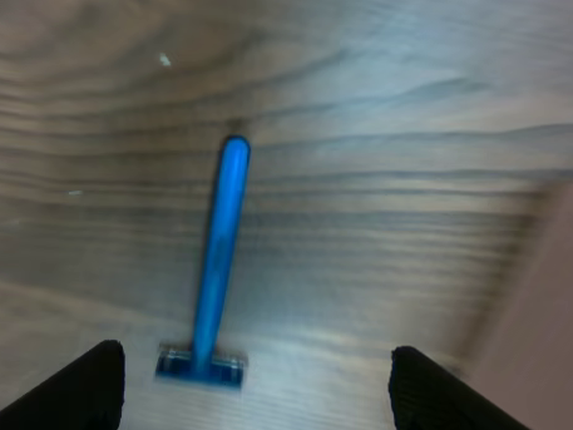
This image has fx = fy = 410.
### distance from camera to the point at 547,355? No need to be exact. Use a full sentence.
The point at 547,355 has a depth from the camera of 19 centimetres.

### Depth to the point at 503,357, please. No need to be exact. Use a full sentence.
The scene depth at the point at 503,357 is 19 centimetres.

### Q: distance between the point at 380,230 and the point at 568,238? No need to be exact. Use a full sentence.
Measured in 3D, the distance from the point at 380,230 to the point at 568,238 is 8 centimetres.

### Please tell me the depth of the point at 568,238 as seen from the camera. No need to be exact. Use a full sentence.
In camera coordinates, the point at 568,238 has a depth of 18 centimetres.

